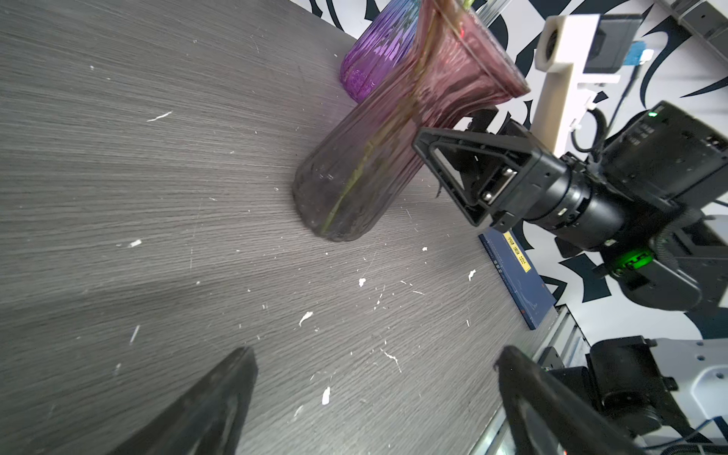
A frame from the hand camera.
**Question:** In the actual world, the spot at pixel (197, 341) is how far from the blue book at (515, 276), in cm?
**Answer:** About 52.5 cm, straight-line.

